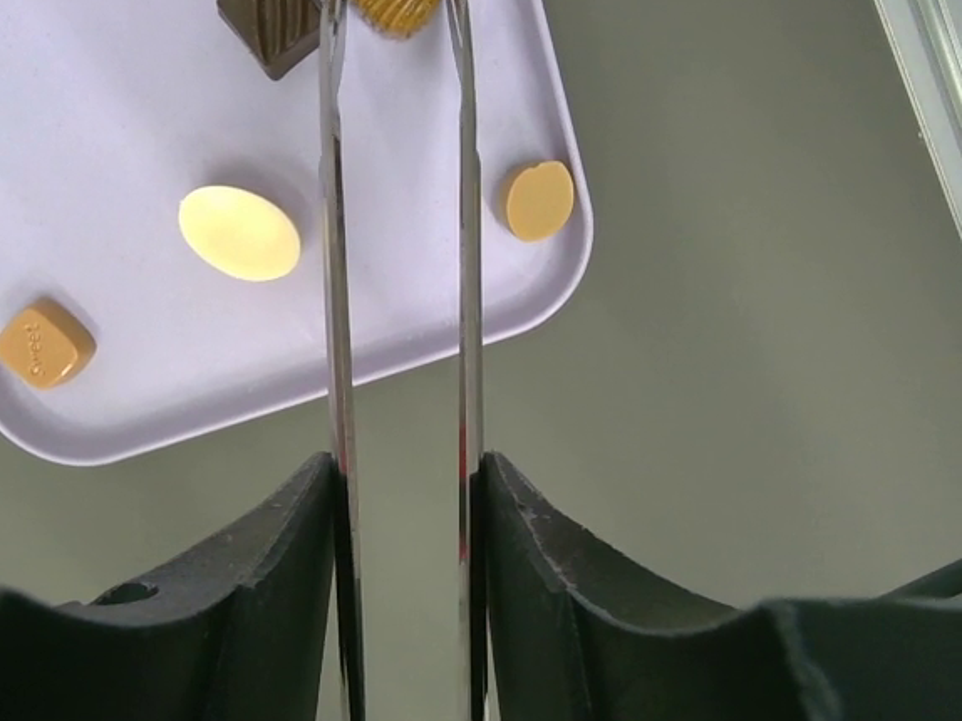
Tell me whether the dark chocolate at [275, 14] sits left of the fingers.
Yes.
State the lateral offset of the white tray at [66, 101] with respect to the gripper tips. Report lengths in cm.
Left by 11.2 cm.
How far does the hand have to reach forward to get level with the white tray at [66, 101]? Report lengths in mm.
122 mm.
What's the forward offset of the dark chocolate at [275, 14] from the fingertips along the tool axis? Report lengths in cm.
12.6 cm.
